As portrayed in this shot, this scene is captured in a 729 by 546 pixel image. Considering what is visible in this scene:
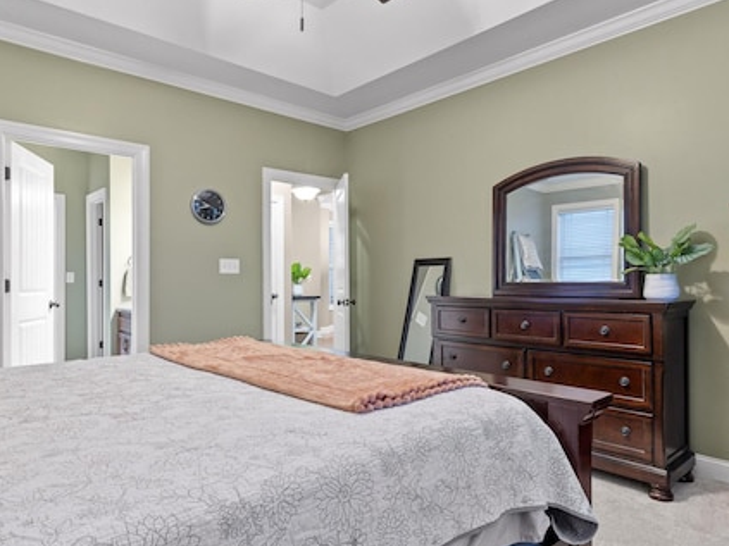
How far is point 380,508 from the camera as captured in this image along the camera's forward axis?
1.01 m

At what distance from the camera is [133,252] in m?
3.99

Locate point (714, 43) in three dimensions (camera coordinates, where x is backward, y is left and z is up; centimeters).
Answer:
(-270, -193, 126)

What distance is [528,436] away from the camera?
1344 mm

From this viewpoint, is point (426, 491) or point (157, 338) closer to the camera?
point (426, 491)

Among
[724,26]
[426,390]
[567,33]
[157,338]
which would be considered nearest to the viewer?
[426,390]

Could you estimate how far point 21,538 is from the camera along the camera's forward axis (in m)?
0.74

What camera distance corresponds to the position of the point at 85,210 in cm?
580

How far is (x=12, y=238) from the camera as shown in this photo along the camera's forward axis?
357 centimetres

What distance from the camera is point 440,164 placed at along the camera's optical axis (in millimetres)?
4245

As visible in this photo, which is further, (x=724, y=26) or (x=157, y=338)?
(x=157, y=338)

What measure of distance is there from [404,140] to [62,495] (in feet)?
13.5

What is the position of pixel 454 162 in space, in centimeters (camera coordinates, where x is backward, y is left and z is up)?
(-413, -73, 88)

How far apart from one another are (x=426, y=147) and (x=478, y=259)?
1116 mm

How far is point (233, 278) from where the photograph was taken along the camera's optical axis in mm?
4425

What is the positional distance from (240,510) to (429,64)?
11.6 ft

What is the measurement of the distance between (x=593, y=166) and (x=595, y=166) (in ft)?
0.04

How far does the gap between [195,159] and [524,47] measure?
2613 mm

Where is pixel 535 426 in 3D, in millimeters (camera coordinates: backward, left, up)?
(-1375, -469, -419)

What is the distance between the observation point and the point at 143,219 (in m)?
3.98

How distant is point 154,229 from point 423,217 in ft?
6.87

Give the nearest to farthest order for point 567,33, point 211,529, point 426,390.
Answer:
point 211,529, point 426,390, point 567,33

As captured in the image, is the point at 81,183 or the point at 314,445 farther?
the point at 81,183
